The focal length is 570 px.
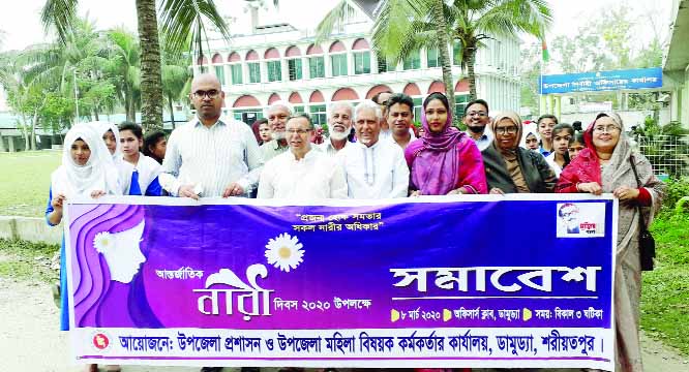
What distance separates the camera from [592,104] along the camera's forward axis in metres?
40.5

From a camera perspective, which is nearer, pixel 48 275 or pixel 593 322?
pixel 593 322

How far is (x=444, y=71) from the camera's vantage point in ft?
50.4

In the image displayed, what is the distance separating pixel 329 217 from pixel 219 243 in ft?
2.25

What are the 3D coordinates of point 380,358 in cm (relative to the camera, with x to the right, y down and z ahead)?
(21, 101, 332)

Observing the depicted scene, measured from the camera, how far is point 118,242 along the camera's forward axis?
347cm

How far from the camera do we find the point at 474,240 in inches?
128

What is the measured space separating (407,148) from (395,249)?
691mm

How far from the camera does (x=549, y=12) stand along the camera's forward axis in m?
16.9

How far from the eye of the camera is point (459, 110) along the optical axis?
31.6m

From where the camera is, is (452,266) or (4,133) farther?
(4,133)

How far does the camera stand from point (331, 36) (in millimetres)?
34375

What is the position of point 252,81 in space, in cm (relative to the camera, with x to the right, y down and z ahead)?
(-612, -702, 3797)

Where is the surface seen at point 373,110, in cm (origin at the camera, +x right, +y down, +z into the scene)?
(18, -47, 354)

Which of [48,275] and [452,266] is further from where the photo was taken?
[48,275]

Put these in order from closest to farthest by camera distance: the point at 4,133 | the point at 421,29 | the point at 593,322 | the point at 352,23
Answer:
the point at 593,322
the point at 421,29
the point at 352,23
the point at 4,133

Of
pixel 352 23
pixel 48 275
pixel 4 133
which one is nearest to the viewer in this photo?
pixel 48 275

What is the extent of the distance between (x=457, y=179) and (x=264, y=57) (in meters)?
35.3

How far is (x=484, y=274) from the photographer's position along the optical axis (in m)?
3.26

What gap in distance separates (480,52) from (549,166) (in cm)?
3011

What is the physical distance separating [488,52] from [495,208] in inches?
1235

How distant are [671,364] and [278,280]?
8.60 ft

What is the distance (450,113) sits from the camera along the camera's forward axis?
3.41 m
